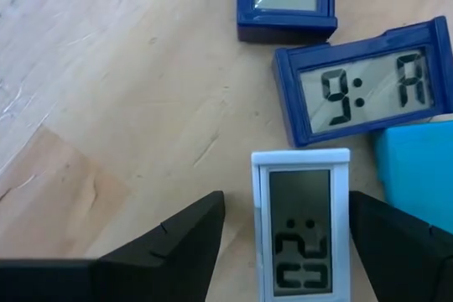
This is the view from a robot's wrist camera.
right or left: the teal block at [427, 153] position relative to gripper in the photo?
right

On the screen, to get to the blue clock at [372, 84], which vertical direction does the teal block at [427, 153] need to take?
up

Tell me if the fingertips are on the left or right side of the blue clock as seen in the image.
left

